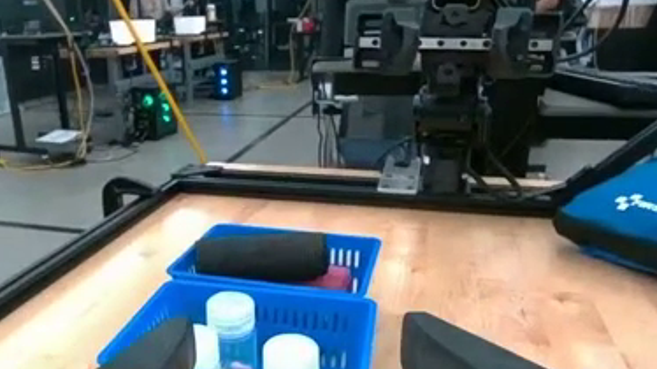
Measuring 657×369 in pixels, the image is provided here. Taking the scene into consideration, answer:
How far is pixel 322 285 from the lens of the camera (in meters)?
0.46

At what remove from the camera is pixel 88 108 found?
14.708ft

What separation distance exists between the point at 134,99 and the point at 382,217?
4427mm

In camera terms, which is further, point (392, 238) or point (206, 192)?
point (206, 192)

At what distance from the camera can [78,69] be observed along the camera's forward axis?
14.710 feet

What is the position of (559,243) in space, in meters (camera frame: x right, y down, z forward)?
(0.245, 0.065, 0.650)

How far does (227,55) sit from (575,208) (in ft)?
17.19

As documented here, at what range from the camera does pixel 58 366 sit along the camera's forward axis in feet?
1.28

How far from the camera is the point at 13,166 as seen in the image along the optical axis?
13.062ft

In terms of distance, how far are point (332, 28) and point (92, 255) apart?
79.1 cm

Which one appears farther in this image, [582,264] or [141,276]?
[582,264]

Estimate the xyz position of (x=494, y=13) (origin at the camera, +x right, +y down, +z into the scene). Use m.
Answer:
(0.151, -0.158, 0.571)

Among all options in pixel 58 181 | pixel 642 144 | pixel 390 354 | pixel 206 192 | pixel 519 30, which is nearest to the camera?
pixel 390 354

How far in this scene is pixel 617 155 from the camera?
70.7cm

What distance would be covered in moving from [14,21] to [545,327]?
420.8cm

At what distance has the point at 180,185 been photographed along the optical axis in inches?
31.33

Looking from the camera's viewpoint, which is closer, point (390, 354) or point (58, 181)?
point (390, 354)

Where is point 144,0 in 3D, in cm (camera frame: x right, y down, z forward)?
(-164.4, -163.5, 501.6)

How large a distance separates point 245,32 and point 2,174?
2662 millimetres

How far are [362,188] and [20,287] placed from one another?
1.467ft

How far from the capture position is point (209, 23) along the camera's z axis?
524.0 cm

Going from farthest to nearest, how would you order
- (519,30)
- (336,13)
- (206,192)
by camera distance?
(336,13) → (206,192) → (519,30)

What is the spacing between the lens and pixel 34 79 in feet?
13.22
